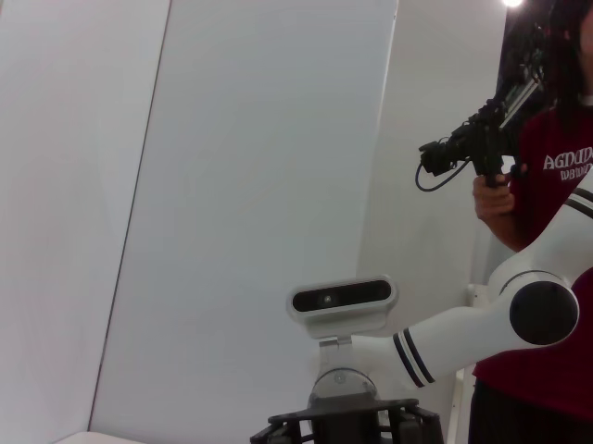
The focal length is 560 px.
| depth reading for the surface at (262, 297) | 94.3cm |
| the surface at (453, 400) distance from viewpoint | 184.0cm |
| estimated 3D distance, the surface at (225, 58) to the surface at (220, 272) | 37.0cm |
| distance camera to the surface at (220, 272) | 94.8cm |
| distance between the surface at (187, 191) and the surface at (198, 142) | 8.5cm |
